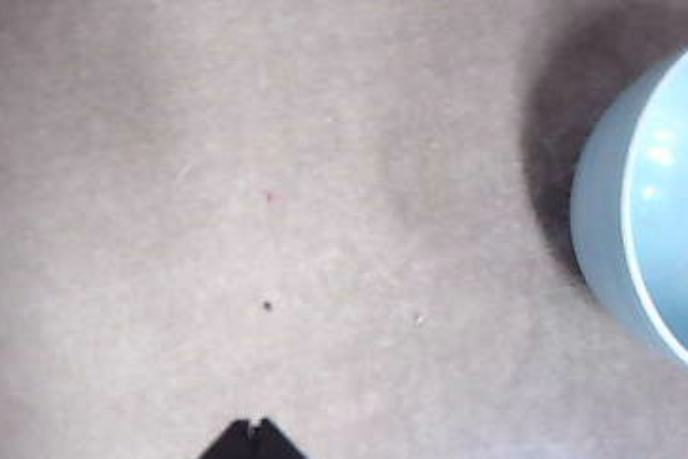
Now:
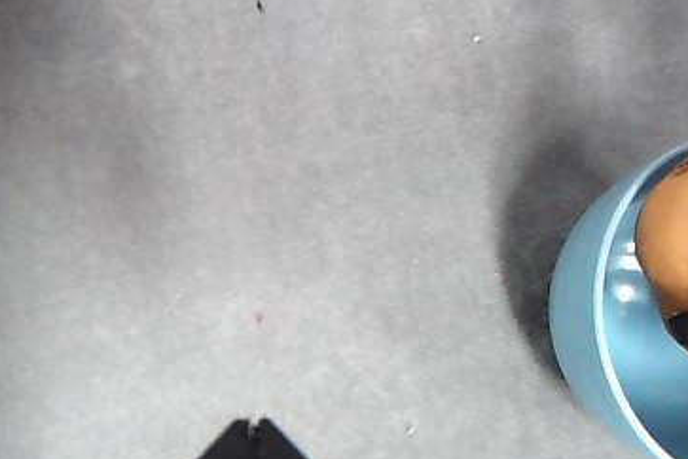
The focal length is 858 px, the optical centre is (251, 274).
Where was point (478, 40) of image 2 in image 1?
out of view
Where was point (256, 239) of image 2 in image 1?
[270, 114]
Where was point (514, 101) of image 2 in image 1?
out of view
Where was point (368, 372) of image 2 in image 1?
[379, 258]
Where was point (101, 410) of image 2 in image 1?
[103, 283]
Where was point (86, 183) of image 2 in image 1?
[92, 43]
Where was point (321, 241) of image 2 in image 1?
[337, 119]
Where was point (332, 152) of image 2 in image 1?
[354, 24]
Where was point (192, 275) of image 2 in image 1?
[201, 148]
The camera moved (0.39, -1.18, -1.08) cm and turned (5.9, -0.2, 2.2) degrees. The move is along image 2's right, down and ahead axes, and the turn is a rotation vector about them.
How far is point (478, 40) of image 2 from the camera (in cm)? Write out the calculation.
Same point in image 1: out of view, so can't triangulate
Depth by eye ≈ 33.6 cm
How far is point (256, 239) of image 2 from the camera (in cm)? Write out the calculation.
Same point in image 1: (270, 114)
Lens distortion: small
Corrected for the turn = (270, 114) rotated by (-5.9, 0.2, -2.2) degrees = (268, 203)
Parallax in y = 203 - 239 = -36 px
Pixels from centre = 203 - 274 = -71 px
Depth = (focal length * move down - pixels from centre * move ahead) / parallax = (858 * (-1.18) - (-71) * (-1.08)) / (-36) = (-1012.44 - 76.68) / (-36) = -1089.12 / (-36) = 30.3 cm
